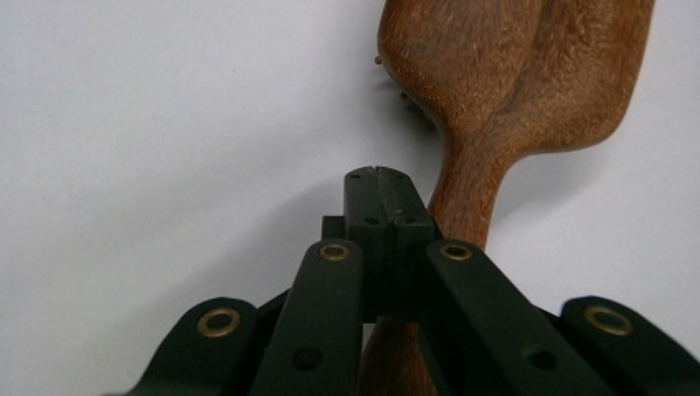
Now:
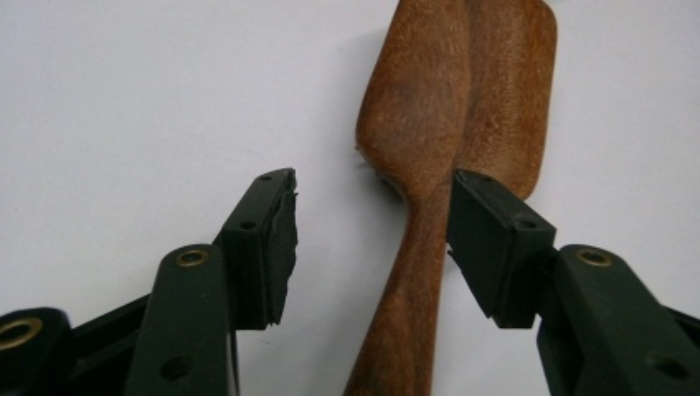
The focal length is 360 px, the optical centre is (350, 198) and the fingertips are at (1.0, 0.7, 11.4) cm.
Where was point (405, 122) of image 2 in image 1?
[451, 22]
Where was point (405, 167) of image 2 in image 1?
[447, 87]
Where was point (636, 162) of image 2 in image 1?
out of view
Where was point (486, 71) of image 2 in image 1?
out of view
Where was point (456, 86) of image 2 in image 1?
out of view
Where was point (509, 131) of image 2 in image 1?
[599, 39]
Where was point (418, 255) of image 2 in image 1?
[459, 210]
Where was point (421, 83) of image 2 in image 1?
out of view
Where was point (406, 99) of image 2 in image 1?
out of view
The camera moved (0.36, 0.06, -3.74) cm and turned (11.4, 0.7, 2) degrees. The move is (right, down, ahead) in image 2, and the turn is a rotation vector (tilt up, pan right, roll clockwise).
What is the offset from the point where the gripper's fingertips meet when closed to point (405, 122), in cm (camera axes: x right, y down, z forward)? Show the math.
Same point in image 1: (451, 22)
Lens distortion: small
With the camera's turn undone = (451, 22) rotated by (-11.4, -0.7, -2) degrees = (435, 101)
Shift in x = 435 - 405 = 30 px
Pixels from centre = 435 - 350 = 85 px
Depth = (focal length * move right - pixels from centre * move ahead) / shift = (360 * 0.36 - 85 * (-3.74)) / 30 = (129.6 - (-317.9)) / 30 = 447.5 / 30 = 14.9 cm
Right of the camera = (x - centre x) * depth / focal length = (405 - 350) * 14.9 / 360 = 2.3 cm
Down from the camera = (y - centre y) * depth / focal length = (122 - 198) * 14.9 / 360 = -3.1 cm
Offset = (right, down, depth) - fingertips = (2.3, -3.1, 14.9) - (1.0, 0.7, 11.4) = (1.3, -3.8, 3.5) cm
Between the fingers? no
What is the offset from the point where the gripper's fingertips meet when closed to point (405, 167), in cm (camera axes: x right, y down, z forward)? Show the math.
Same point in image 1: (447, 87)
Lens distortion: small
With the camera's turn undone = (447, 87) rotated by (-11.4, -0.7, -2) degrees = (436, 159)
Shift in x = 436 - 405 = 31 px
Pixels from centre = 436 - 350 = 86 px
Depth = (focal length * move right - pixels from centre * move ahead) / shift = (360 * 0.36 - 86 * (-3.74)) / 31 = (129.6 - (-321.64)) / 31 = 451.24 / 31 = 14.6 cm
Right of the camera = (x - centre x) * depth / focal length = (405 - 350) * 14.6 / 360 = 2.2 cm
Down from the camera = (y - centre y) * depth / focal length = (167 - 198) * 14.6 / 360 = -1.3 cm
Offset = (right, down, depth) - fingertips = (2.2, -1.3, 14.6) - (1.0, 0.7, 11.4) = (1.2, -2.0, 3.2) cm
Between the fingers? no
